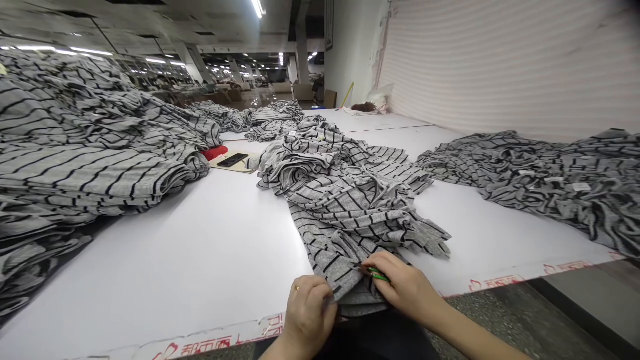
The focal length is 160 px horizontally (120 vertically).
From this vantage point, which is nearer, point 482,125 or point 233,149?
point 233,149

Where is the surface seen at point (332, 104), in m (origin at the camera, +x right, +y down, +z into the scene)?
(0.268, -2.001, 3.102)

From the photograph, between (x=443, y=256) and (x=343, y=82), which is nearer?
(x=443, y=256)

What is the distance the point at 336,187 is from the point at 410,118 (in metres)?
1.666

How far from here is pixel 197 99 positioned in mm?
7754

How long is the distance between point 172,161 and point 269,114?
928 millimetres

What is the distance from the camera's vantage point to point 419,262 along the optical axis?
0.360 meters

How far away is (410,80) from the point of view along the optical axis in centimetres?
144.6

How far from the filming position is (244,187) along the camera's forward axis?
658mm

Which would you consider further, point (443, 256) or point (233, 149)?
point (233, 149)

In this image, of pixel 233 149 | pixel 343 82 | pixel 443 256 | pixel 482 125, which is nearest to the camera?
pixel 443 256

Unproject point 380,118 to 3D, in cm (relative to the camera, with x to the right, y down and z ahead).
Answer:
(65.9, -88.6, 167.3)

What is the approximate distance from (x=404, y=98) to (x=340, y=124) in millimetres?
754

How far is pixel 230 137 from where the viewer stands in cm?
120.9

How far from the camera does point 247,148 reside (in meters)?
0.981

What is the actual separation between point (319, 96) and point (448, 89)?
281.62 inches

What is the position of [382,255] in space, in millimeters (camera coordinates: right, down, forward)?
(112, 177, 275)

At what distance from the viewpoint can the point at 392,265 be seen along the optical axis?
251 mm

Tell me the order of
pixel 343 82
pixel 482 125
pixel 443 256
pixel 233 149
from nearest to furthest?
pixel 443 256 < pixel 233 149 < pixel 482 125 < pixel 343 82

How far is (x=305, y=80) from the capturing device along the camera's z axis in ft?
26.119

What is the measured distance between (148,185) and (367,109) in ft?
6.507

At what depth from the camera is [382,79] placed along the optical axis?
6.018 feet

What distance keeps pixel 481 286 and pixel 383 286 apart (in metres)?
0.254
